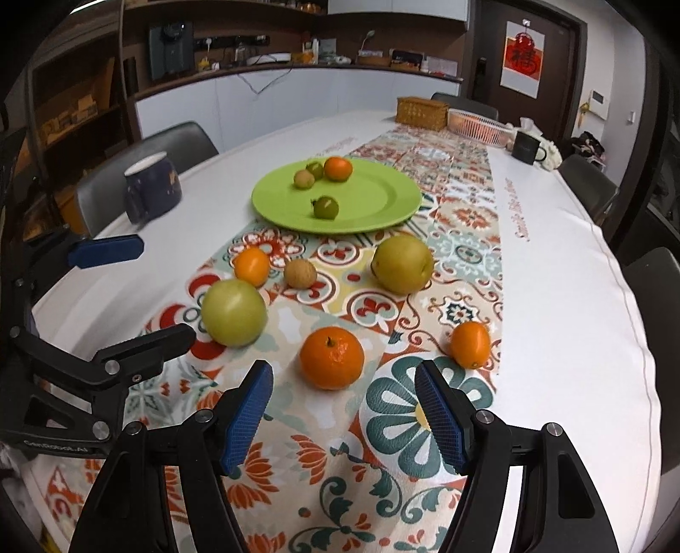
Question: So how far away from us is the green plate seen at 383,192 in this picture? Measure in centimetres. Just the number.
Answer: 33.6

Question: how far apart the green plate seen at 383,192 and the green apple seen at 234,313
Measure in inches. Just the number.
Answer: 10.3

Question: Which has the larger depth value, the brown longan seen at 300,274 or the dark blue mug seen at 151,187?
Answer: dark blue mug

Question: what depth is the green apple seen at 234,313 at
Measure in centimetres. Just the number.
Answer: 16.0

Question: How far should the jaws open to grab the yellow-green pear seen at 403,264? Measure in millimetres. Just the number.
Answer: 49

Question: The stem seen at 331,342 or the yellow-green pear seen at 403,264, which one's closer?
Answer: stem

